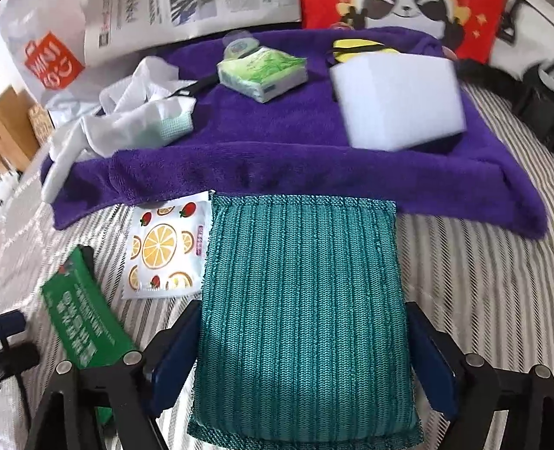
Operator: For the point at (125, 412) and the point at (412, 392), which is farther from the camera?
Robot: point at (412, 392)
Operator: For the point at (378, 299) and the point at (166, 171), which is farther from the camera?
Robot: point at (166, 171)
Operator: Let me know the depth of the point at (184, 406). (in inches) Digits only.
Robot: 4.0
